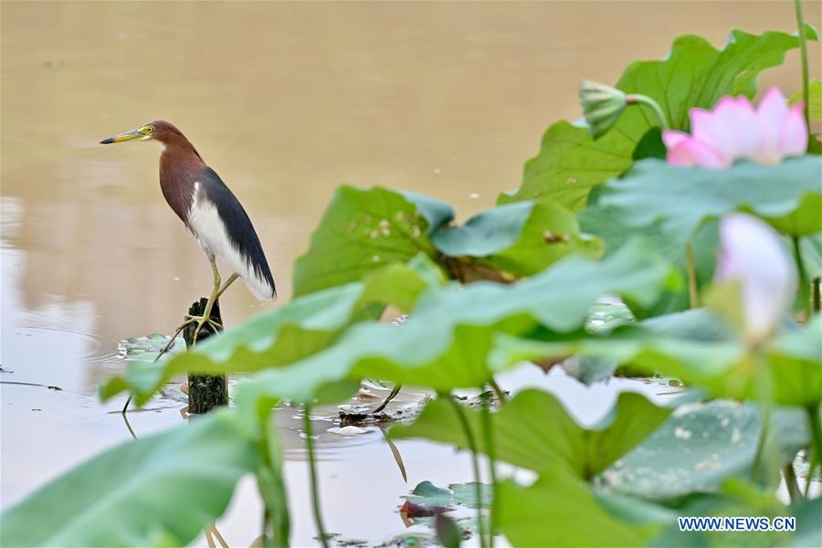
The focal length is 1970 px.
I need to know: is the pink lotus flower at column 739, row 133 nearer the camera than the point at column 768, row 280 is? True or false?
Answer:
false
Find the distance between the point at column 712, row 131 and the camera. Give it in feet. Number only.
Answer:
8.4
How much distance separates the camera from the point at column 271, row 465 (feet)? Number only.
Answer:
7.8
